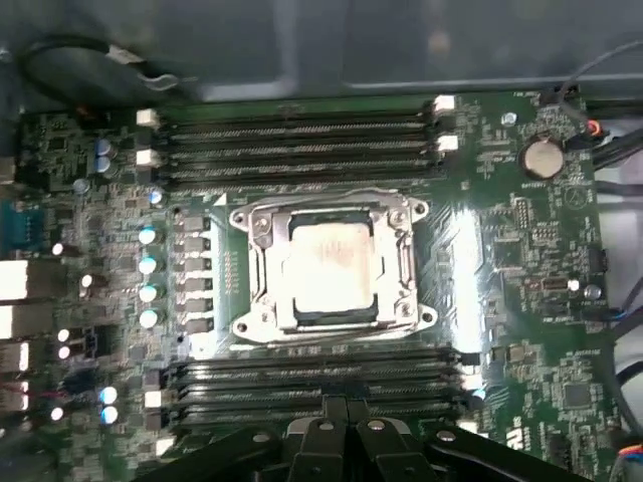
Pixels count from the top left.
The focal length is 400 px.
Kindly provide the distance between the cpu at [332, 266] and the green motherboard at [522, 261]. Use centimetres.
Estimated: 10.2 centimetres.
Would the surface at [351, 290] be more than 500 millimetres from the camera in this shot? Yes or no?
no
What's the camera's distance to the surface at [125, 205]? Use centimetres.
Its depth is about 20.9 centimetres.
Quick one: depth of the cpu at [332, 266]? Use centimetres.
19.9 centimetres, roughly.
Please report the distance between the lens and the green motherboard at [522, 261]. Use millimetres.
The camera is 209 millimetres from the green motherboard at [522, 261].
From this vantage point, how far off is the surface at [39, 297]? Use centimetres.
About 18.7 centimetres.
